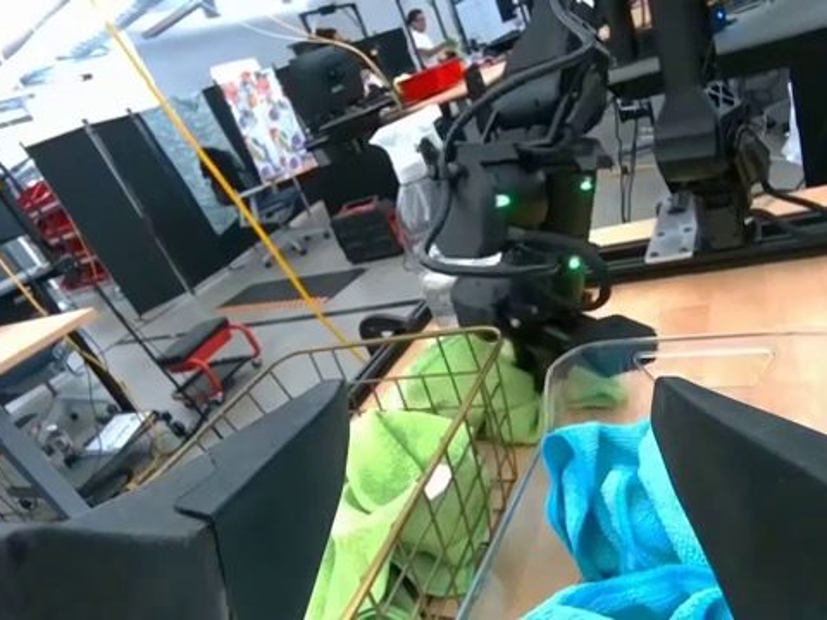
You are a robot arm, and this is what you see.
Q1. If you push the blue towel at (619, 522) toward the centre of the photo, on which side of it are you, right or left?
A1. Right.

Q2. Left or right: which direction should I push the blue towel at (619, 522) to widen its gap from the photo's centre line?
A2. Right.

